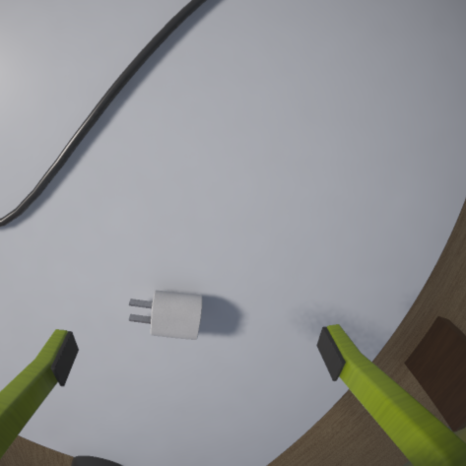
Prompt: Report point (267, 413)'s offset above or below the gripper's aim line in the gripper's own frame.
Response: down 19.3 cm

Prompt: Determine the left-right offset of the charger at (171, 314) from the fingertips.
Response: left 1.5 cm

Prompt: From the tips of the fingers, how far is it to point (141, 359)?
Response: 14.1 cm

